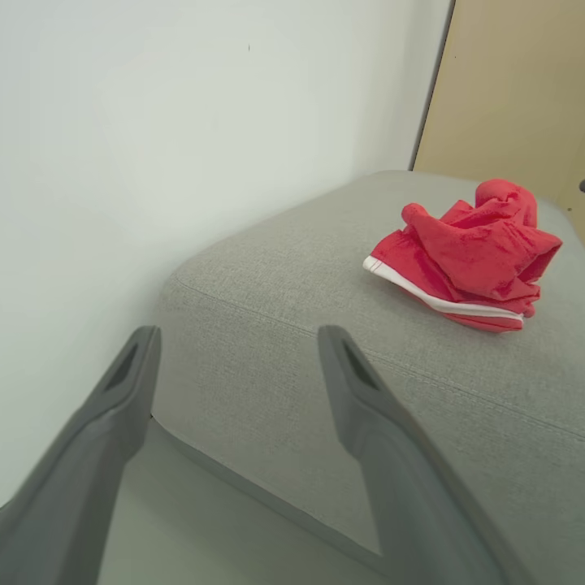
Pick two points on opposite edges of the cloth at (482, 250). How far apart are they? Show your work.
Actual size ~ 13.0 cm
Edges: (407, 205), (535, 282)
Size in pixels = sqrt((535 - 407)**2 + (282 - 205)**2) = 149 px
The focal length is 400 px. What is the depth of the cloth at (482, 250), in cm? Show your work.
Depth = focal length * actual size / size in pixels = 400 * 13.0 / 149 = 34.9 cm
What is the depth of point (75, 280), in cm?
46.5
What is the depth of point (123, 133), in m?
0.45
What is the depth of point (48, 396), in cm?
48.6
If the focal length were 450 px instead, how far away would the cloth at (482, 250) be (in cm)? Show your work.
Depth = focal length * actual size / size in pixels = 450 * 13.0 / 149 = 39.3 cm
